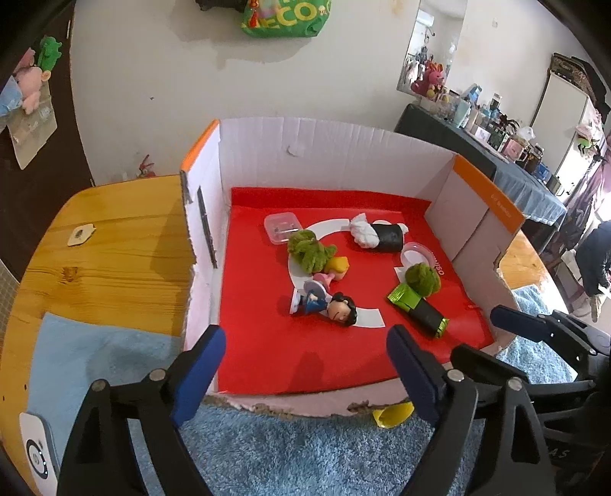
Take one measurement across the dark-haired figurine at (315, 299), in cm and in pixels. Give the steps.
Physical size: about 4.9 cm
Opposite edges: (293, 295), (355, 308)
Apparent size = sqrt((355 - 293)^2 + (308 - 295)^2) = 63 px
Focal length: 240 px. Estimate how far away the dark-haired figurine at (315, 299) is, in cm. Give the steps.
Distance = focal length * physical size / apparent size = 240 * 4.9 / 63 = 18.7 cm
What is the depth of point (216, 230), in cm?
19.9
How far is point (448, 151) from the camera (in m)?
0.222
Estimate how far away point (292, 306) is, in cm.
17.2
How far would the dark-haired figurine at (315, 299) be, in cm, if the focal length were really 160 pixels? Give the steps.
Distance = focal length * physical size / apparent size = 160 * 4.9 / 63 = 12.4 cm
